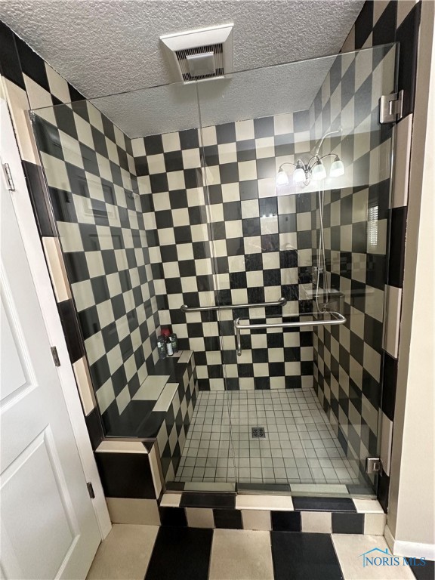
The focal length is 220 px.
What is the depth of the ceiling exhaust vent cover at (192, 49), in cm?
88.0
